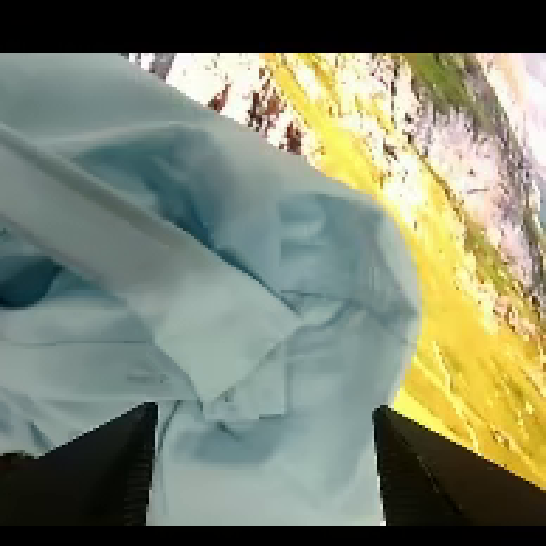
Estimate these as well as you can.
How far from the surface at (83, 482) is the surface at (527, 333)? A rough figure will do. That's roughly 0.34 metres.
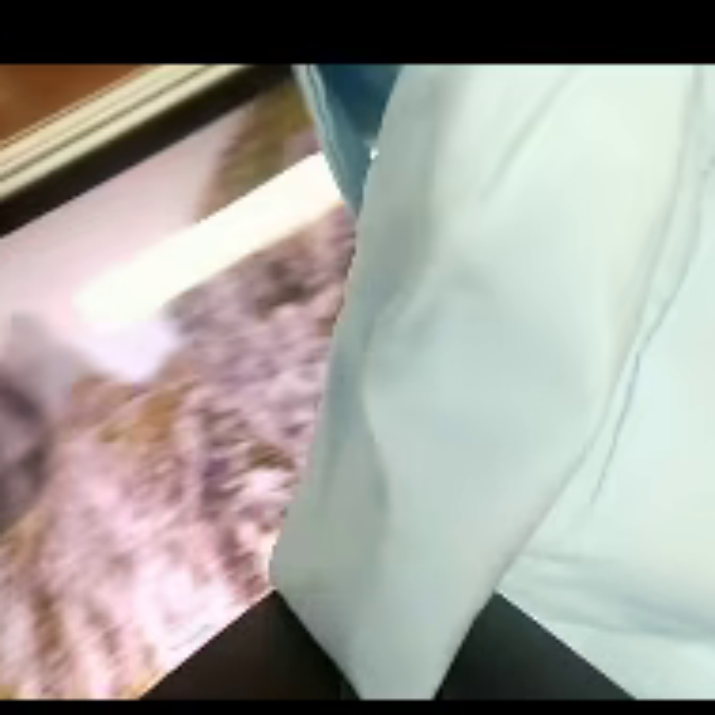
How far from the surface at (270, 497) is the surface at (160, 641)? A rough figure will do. That's roughly 0.15 metres.
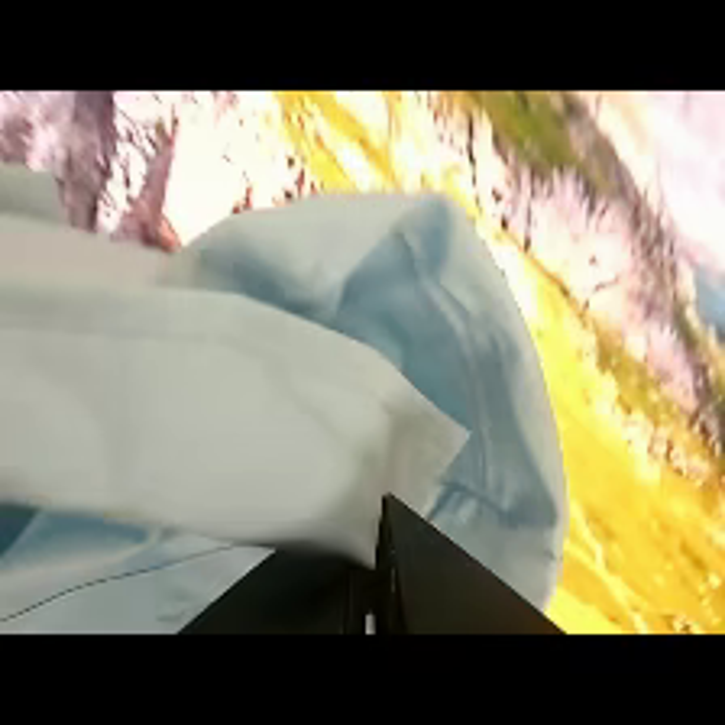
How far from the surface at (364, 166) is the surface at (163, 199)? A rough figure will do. That's roughly 0.09 metres.
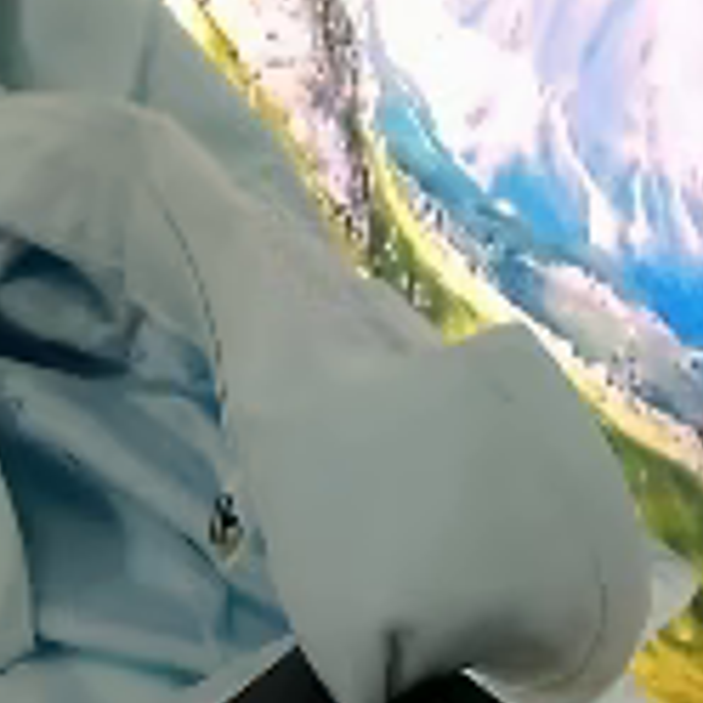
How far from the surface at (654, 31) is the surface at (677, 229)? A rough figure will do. That's roughly 0.08 metres.
